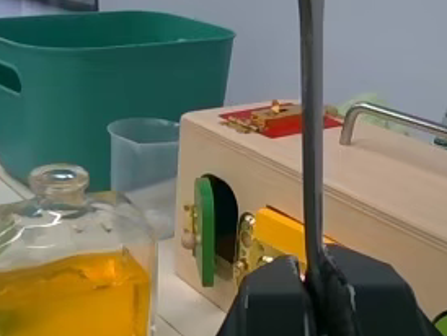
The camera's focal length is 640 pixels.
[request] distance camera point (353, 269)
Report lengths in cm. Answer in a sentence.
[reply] In this image, the depth of point (353, 269) is roughly 8.0 centimeters.
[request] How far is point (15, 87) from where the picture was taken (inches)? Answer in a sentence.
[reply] From the viewpoint of this photo, point (15, 87) is 24.6 inches away.
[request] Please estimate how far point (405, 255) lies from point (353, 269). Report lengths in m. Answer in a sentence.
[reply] Measured point to point, point (405, 255) and point (353, 269) are 0.261 meters apart.
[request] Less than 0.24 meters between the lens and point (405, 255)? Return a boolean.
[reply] False
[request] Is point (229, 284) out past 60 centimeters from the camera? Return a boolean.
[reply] False
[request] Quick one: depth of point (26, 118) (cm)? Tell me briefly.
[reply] The depth of point (26, 118) is 60.2 centimeters.
